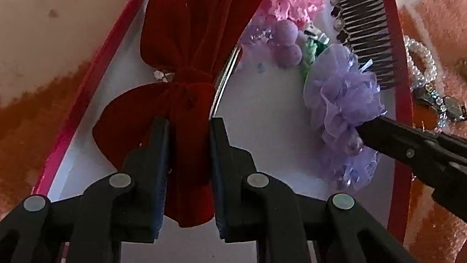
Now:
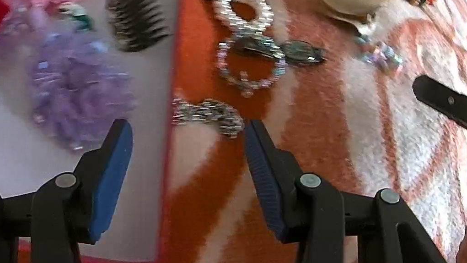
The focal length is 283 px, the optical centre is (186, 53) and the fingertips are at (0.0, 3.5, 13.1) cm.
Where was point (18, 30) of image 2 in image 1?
[260, 41]
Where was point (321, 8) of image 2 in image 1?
[465, 70]
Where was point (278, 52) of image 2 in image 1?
[442, 106]
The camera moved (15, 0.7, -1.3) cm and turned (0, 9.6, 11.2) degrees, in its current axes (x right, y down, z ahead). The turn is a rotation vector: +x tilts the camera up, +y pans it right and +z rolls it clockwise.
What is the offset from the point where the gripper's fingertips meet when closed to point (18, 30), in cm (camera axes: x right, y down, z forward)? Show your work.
In image 1: (260, 41)
Lens distortion: too large to triangulate
Depth by eye ≈ 19.2 cm
Right of the camera ≈ -13.2 cm
Down from the camera ≈ -1.8 cm
Offset = (right, down, depth) - fingertips = (-13.2, -1.8, 19.2) - (0.0, 3.5, 13.1) = (-13.2, -5.3, 6.1) cm
Between the fingers? no
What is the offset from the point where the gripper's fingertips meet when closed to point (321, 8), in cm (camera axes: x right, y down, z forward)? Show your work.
In image 1: (465, 70)
Lens distortion: too large to triangulate
Depth by eye ≈ 28.4 cm
Right of the camera ≈ 14.9 cm
Down from the camera ≈ -5.0 cm
Offset = (right, down, depth) - fingertips = (14.9, -5.0, 28.4) - (0.0, 3.5, 13.1) = (14.9, -8.5, 15.3) cm
Between the fingers? no
